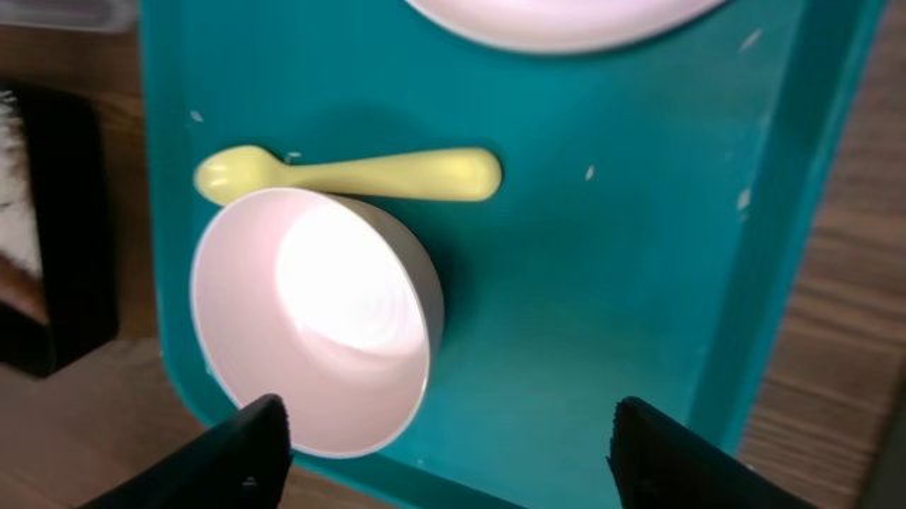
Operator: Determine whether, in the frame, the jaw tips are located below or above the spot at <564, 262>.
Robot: below
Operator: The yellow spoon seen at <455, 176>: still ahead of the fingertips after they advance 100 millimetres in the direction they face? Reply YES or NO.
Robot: YES
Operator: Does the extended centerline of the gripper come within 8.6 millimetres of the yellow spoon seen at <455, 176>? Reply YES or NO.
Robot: NO
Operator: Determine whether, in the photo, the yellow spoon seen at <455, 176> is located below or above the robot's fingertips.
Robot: above
